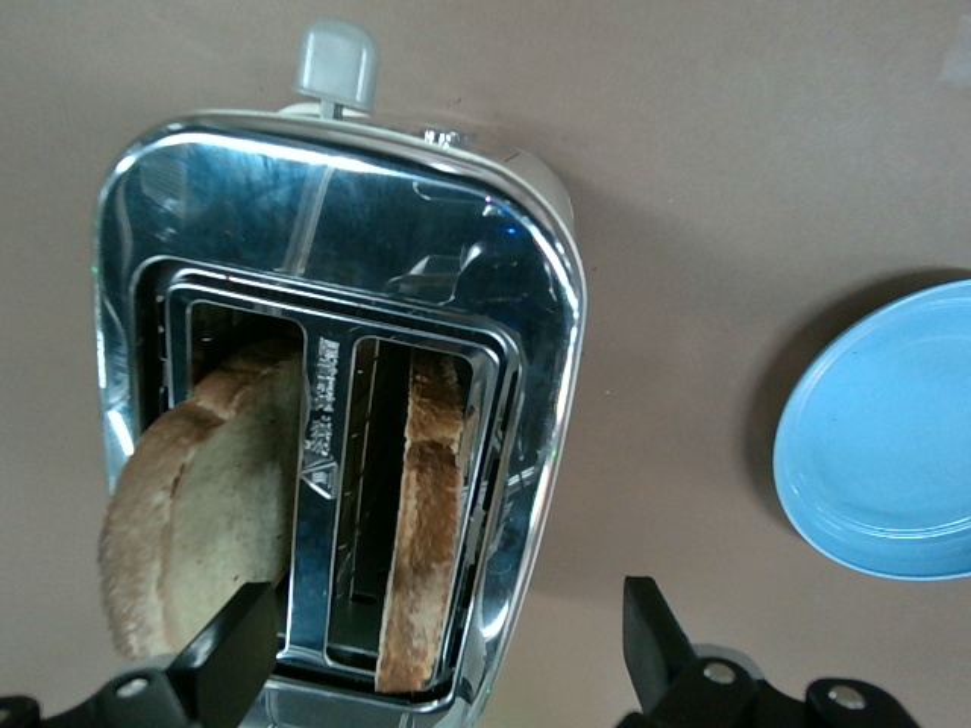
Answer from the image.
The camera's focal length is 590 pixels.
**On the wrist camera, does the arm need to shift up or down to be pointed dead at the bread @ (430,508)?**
up

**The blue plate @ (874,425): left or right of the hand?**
right

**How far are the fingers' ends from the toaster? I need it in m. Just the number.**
0.104

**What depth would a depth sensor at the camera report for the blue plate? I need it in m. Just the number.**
0.354

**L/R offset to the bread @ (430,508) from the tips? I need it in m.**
0.006 to the left

